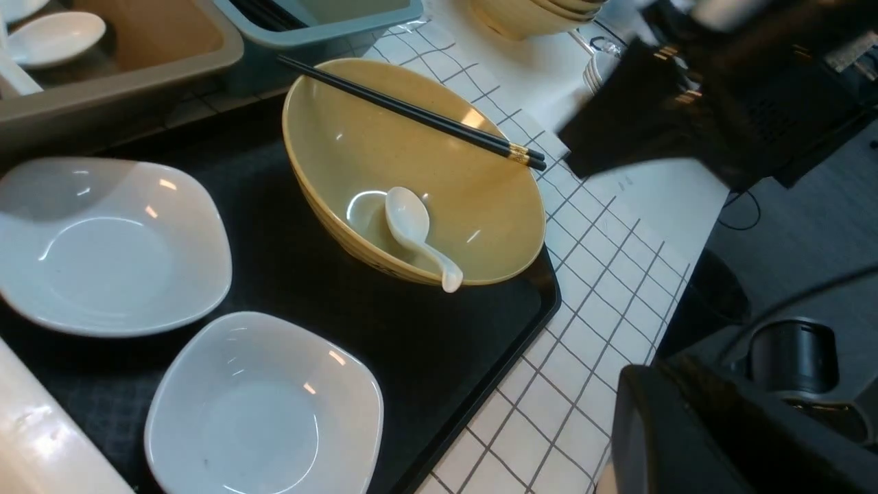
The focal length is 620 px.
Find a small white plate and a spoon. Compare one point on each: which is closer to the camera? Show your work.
Small white plate: at (266, 417), depth ≈ 38.4 cm
Spoon: at (403, 206), depth ≈ 54.3 cm
Depths: 38.4 < 54.3
Closer: small white plate
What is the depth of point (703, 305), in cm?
159.2
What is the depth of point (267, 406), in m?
0.389
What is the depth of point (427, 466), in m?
0.418
